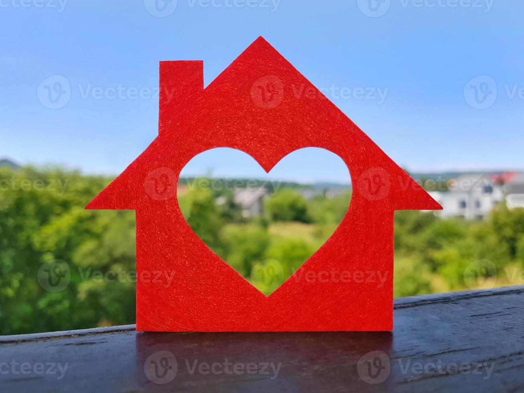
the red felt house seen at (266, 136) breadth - 0.10 metres
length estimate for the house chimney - 0.02 metres
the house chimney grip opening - 0.01 metres
